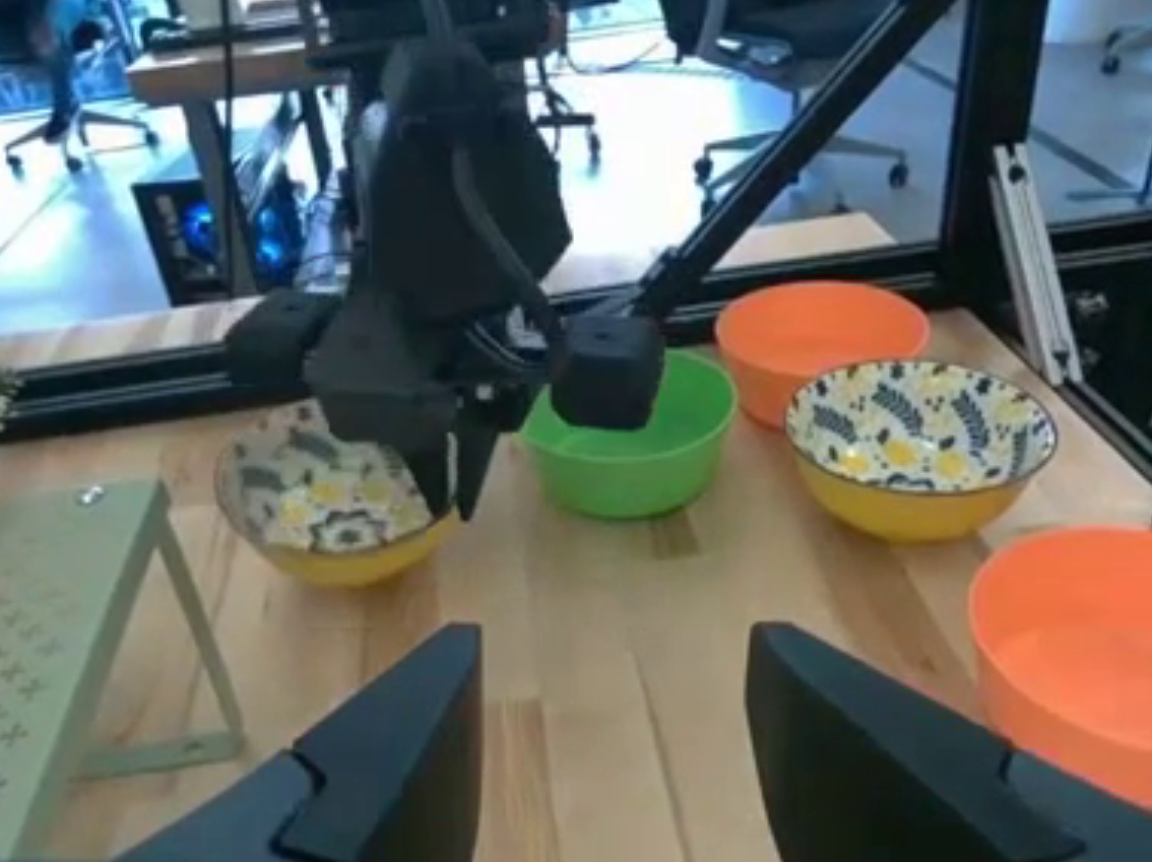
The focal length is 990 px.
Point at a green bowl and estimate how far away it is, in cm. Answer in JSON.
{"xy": [623, 476], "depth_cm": 48.8}
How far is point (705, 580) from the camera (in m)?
0.471
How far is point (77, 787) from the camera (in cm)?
41.2
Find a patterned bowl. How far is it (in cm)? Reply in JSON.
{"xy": [921, 437], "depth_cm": 50.6}
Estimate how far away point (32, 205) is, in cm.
373.3
